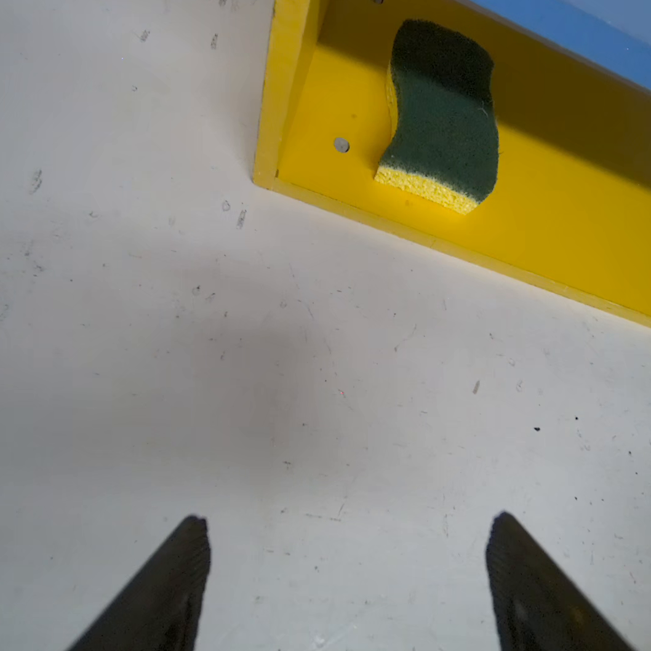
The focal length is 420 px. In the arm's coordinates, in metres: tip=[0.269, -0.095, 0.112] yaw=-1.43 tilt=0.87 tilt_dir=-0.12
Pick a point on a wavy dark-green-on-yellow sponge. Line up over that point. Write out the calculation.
Wavy dark-green-on-yellow sponge: pixel (440, 159)
Going straight down, the gripper lands at: (273, 503)
Error right in the image ≈ 0.079 m
Error up in the image ≈ 0.167 m
Image right, in the arm's axes = (cos(yaw), sin(yaw)) = (cos(-1.43), sin(-1.43)) = (0.140, -0.990)
Image up, in the arm's axes = (-sin(yaw), cos(yaw)) = (0.990, 0.140)
Move = error right × image right + error up × image up = 0.079 × (0.140, -0.990) + 0.167 × (0.990, 0.140) = (0.176, -0.055) m
New position = tip + move = (0.269, -0.095) + (0.176, -0.055) = (0.445, -0.150) m
Length of the move = √(0.176² + (-0.055)²) = 0.184 m
Lined up to begin with (within 0.02 m)? 0.184 ≥ 0.02, so no
